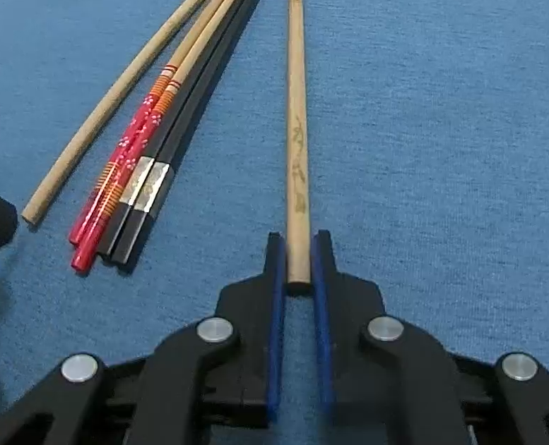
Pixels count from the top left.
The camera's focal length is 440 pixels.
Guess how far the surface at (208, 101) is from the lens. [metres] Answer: 0.168
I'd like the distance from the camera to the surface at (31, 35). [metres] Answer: 0.225
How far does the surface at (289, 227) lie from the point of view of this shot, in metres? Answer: 0.132
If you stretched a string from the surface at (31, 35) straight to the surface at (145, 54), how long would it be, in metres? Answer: 0.110
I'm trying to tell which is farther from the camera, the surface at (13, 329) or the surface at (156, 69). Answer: surface at (156, 69)
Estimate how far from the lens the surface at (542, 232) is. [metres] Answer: 0.120
